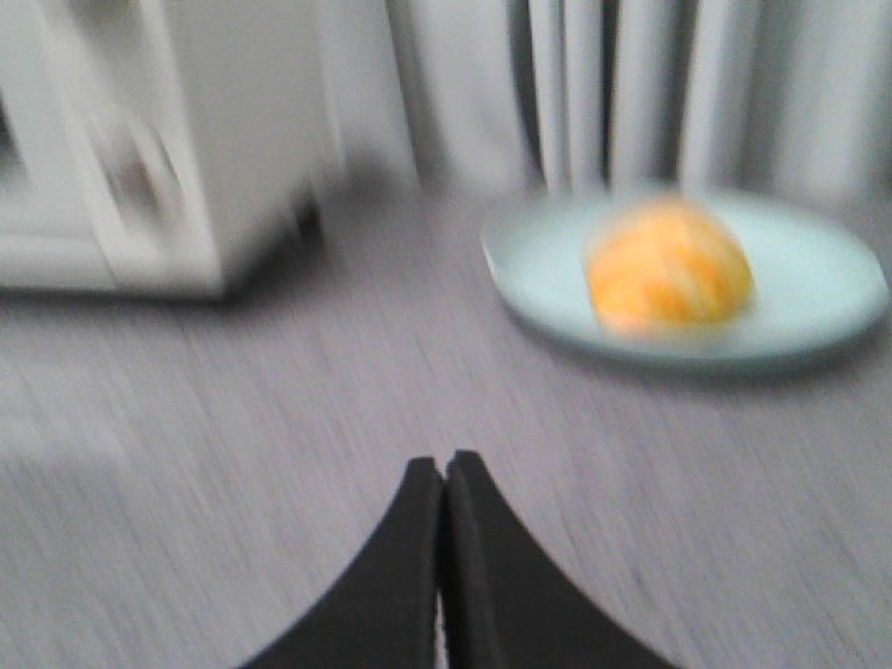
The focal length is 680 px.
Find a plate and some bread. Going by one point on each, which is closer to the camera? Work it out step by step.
Plate: pixel (823, 272), depth ≈ 39.0 cm
Bread: pixel (669, 269), depth ≈ 33.0 cm
Depths: 33.0 < 39.0
Closer to the camera: bread
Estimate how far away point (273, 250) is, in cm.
49.4
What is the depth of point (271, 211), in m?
0.413
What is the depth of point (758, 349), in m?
0.289
